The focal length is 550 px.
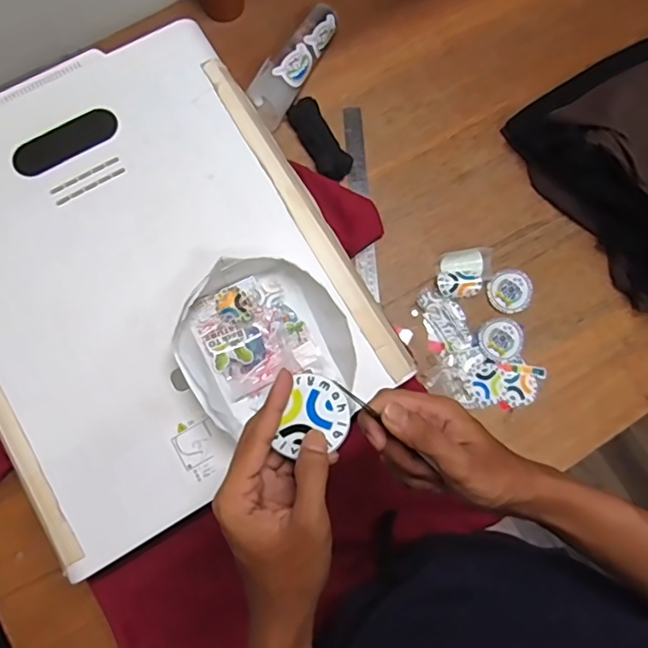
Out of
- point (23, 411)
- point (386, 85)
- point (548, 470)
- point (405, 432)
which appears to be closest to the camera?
point (405, 432)

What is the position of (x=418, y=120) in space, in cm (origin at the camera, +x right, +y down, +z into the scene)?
(14.2, -30.7, 82.7)

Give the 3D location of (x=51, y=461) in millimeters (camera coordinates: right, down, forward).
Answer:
(-273, 138, 543)

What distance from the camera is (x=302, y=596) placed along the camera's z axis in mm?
338

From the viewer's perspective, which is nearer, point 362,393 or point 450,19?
point 362,393

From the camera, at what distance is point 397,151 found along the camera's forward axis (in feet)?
2.663

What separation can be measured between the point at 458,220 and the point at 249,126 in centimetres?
33.4

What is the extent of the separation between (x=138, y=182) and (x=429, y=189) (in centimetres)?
41.1

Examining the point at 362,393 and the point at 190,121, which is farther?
the point at 190,121

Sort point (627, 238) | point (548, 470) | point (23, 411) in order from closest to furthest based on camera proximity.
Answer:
point (548, 470) → point (23, 411) → point (627, 238)

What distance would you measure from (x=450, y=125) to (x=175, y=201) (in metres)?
0.456

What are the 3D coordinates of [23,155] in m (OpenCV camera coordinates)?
(-0.337, -0.189, 0.606)

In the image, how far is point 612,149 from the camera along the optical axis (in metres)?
0.680

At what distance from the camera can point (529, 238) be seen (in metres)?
0.785

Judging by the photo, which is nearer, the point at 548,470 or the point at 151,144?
the point at 548,470

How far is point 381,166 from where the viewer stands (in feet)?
2.633

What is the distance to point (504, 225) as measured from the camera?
79.1 cm

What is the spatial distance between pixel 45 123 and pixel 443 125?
546 millimetres

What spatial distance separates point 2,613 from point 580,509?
0.658 m

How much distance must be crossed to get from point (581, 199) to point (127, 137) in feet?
1.964

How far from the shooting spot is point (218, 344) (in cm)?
54.9

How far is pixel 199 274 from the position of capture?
1.908 ft

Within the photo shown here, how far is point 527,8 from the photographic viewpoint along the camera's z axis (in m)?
0.883
